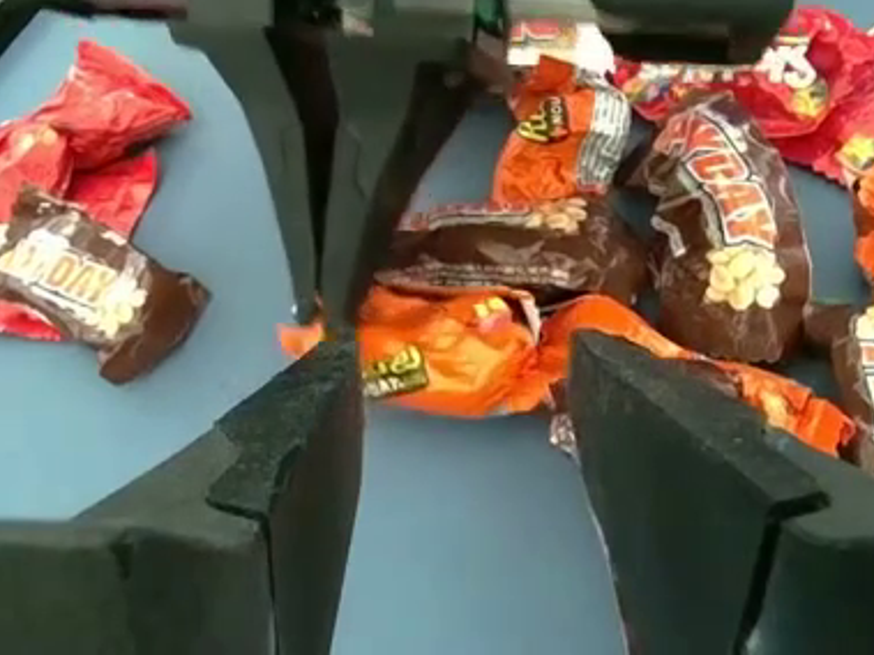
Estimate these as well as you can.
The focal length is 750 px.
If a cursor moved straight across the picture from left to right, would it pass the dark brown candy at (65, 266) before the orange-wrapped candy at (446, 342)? yes
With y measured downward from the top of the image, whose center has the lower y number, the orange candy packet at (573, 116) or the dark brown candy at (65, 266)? the orange candy packet
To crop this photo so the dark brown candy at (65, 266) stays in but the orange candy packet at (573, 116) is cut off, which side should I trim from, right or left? right
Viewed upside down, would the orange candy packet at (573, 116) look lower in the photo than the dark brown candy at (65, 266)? yes
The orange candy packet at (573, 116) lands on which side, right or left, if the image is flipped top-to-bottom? right
